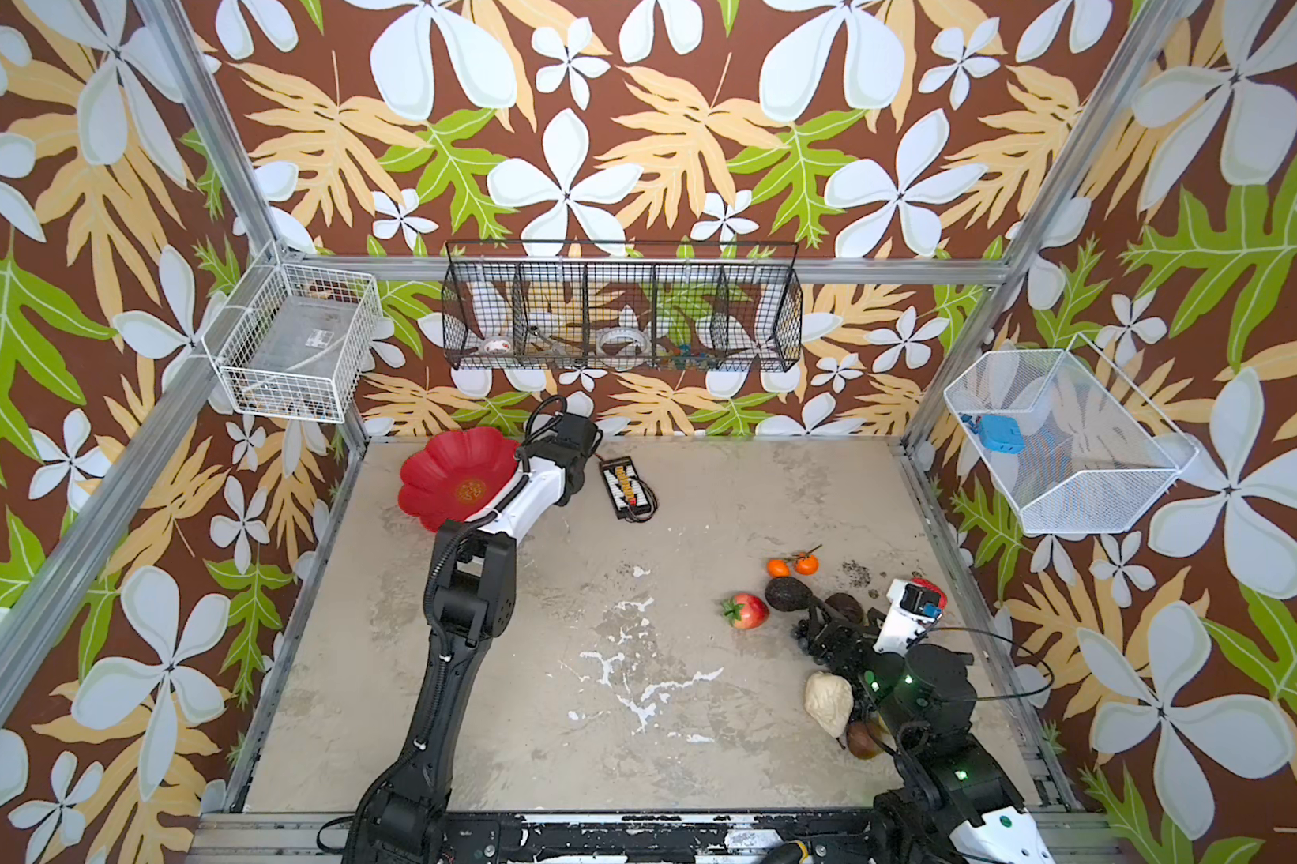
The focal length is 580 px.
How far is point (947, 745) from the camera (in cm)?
60.8
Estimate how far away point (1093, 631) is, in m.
0.79
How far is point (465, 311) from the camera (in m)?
0.98
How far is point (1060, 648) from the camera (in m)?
0.86
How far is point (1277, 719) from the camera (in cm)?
56.9
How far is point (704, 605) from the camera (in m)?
0.98
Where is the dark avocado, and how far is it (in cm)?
(787, 594), 94.3 cm
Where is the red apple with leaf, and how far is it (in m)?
(744, 611), 0.930 m
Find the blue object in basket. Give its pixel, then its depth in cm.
(1000, 433), 87.2 cm
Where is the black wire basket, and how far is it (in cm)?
(674, 307), 99.3 cm
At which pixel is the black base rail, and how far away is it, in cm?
(723, 849), 76.4 cm
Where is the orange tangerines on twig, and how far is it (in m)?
(806, 563), 1.012 m
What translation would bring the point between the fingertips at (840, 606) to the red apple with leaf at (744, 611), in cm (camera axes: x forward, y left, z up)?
13.2, 10.0, -3.4
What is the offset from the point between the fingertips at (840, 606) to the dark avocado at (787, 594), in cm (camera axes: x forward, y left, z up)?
14.6, 2.7, -0.8
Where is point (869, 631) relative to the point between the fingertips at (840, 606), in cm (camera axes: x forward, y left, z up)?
-9.3, 0.2, -1.3
